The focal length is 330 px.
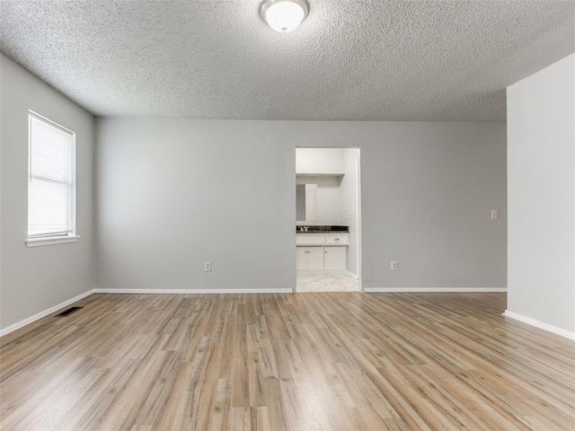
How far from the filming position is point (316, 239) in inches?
262

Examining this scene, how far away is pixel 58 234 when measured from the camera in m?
3.91

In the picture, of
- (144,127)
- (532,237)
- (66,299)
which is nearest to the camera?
(532,237)

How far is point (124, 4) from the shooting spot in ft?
7.12

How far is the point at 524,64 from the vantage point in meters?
3.06

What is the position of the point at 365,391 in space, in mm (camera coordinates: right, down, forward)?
(450, 1017, 1923)

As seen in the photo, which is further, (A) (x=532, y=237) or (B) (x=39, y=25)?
(A) (x=532, y=237)

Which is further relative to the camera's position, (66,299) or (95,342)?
(66,299)

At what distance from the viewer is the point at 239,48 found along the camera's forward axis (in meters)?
2.75

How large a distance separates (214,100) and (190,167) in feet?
3.83

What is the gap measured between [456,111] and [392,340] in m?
3.28

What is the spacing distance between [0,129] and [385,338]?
3.79 metres

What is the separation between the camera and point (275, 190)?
4809 mm

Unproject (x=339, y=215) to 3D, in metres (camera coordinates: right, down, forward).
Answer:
(1.13, 0.01, 7.26)

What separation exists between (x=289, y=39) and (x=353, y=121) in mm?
2476

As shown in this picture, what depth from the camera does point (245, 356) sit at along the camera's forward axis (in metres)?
2.44

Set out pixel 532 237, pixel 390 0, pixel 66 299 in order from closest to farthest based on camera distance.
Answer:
pixel 390 0 → pixel 532 237 → pixel 66 299

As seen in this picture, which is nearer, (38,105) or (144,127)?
(38,105)

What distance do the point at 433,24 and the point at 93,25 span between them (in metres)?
2.47

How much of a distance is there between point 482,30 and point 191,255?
4.10m

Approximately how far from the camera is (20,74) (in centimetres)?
313

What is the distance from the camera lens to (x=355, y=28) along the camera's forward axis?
8.08 ft

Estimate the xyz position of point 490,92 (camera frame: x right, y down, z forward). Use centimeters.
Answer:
(230, -140, 376)
